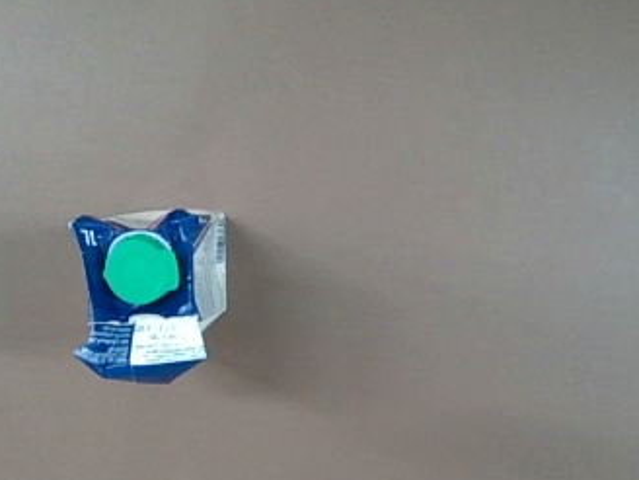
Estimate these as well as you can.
Does the green cap have a width larger than 3 inches?
(1) No
(2) Yes
1

The green cap — depth?
(1) 38.3 inches
(2) 64.0 inches
(3) 22.9 inches
(4) 13.7 inches
4

